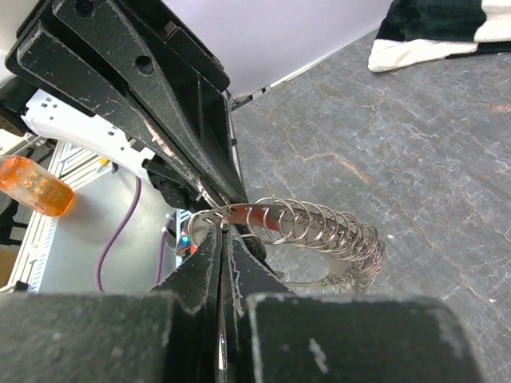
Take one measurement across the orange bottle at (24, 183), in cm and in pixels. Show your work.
True span ≈ 8.5 cm
Edge pixels: (15, 198), (37, 164)
Span in pixels = √((37 - 15)² + (198 - 164)²) = 40 px
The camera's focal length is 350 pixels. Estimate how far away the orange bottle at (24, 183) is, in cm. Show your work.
Depth = focal length × true span / span in pixels = 350 × 8.5 / 40 = 74.4 cm
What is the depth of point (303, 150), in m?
0.520
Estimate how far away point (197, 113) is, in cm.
18.3
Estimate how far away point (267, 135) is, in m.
0.583
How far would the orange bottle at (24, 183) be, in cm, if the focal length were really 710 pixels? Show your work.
Depth = focal length × true span / span in pixels = 710 × 8.5 / 40 = 150.9 cm
